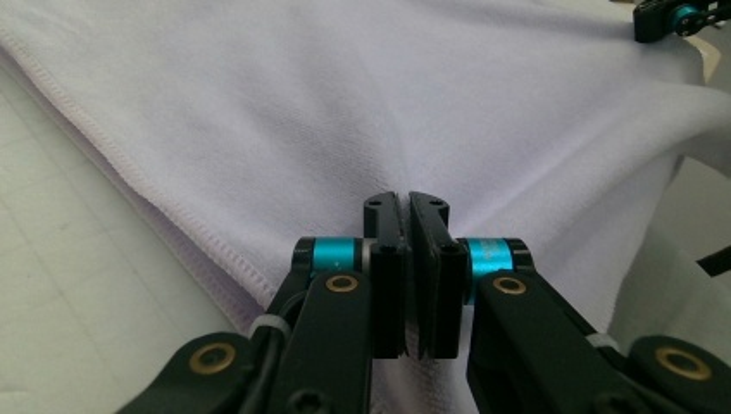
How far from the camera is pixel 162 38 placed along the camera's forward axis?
0.18 metres

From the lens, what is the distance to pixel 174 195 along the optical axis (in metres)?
0.12

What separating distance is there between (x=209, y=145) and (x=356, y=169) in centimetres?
5.9

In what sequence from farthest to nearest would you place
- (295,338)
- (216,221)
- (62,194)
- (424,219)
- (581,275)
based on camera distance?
(581,275) → (62,194) → (216,221) → (424,219) → (295,338)

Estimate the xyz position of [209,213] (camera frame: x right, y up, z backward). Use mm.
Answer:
(-50, -2, -118)

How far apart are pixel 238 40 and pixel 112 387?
0.16m

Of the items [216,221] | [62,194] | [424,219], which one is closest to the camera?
[424,219]

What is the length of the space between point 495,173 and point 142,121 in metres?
0.16

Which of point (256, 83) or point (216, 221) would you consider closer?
point (216, 221)

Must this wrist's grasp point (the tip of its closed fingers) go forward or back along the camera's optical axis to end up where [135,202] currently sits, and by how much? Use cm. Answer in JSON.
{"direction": "forward", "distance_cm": 2.0}

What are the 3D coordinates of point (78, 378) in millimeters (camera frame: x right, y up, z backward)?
(-81, -49, -105)

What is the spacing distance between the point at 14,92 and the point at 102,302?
11.3 centimetres

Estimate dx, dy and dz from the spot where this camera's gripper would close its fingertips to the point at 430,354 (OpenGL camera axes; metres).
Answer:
(0.005, -0.026, 0.030)

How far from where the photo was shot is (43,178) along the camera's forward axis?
5.50 inches

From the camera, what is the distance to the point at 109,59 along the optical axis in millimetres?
171

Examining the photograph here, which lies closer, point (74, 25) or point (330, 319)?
point (330, 319)

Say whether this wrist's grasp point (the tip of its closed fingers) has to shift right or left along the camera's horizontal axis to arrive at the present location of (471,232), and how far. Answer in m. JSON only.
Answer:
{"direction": "right", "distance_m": 0.035}

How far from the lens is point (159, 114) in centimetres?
15.8

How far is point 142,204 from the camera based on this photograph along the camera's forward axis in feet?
0.43

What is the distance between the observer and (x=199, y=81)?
17.1cm

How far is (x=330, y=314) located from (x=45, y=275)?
11.3 centimetres

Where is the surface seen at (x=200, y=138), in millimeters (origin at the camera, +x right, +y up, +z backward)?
(-67, 28, -152)

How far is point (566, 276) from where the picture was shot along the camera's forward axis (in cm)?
15.7

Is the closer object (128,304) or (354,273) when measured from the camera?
(354,273)

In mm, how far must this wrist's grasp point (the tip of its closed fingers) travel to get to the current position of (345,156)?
51

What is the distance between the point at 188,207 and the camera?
0.12 meters

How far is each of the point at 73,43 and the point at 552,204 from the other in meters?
0.23
